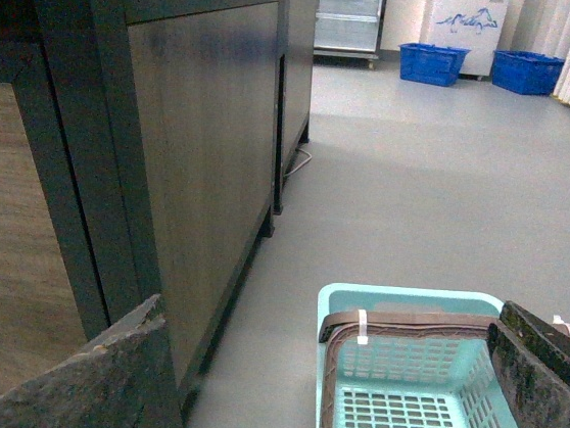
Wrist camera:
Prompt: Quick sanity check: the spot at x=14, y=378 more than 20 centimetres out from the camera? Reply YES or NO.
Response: YES

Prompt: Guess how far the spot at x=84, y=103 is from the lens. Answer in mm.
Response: 310 millimetres

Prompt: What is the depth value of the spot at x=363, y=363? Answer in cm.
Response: 69.6 centimetres

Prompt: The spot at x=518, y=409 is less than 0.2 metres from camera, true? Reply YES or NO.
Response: YES

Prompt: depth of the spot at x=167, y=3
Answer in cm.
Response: 38.1 centimetres

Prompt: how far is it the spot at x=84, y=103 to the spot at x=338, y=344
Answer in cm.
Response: 32.6 centimetres

